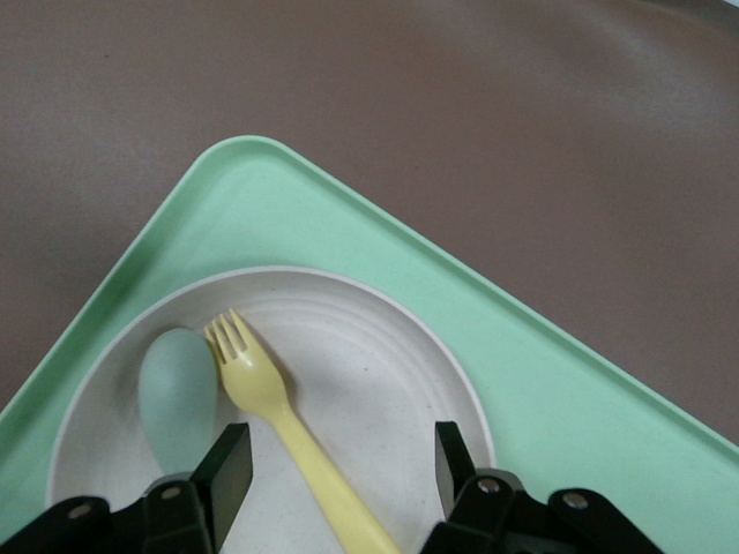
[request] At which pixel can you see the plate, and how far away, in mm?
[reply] (x=381, y=369), 225 mm
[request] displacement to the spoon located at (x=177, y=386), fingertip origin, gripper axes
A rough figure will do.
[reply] Left 75 mm, up 8 mm, forward 35 mm.
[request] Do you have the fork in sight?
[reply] Yes.
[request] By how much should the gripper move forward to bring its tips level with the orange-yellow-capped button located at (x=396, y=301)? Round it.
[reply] Can't see any orange-yellow-capped button.
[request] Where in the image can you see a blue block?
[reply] No blue block visible.
